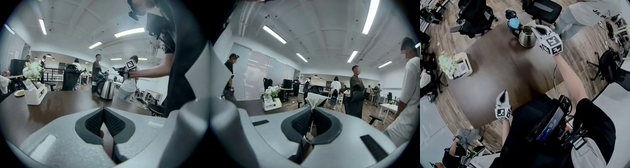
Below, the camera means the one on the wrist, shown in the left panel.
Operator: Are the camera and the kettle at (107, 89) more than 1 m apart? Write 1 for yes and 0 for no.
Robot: 0
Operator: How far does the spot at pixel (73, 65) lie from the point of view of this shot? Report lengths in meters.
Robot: 0.85 m.
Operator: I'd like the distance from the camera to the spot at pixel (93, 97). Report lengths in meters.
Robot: 0.52 m.
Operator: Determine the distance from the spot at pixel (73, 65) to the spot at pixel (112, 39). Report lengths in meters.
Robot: 3.32 m.
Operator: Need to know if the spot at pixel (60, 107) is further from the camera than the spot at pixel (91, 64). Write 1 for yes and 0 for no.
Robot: 0
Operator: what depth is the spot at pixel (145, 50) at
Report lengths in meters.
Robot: 2.60 m.
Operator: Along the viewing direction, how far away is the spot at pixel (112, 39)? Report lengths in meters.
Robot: 2.60 m.
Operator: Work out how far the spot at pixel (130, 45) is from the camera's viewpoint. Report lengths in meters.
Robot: 2.72 m.
